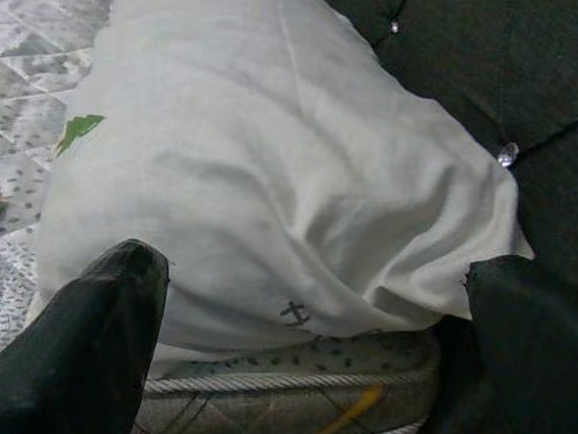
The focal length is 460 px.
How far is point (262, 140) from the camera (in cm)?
29.9
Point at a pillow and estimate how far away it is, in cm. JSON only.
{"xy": [280, 172], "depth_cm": 28.9}
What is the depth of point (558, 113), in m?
0.316
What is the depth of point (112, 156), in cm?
30.6
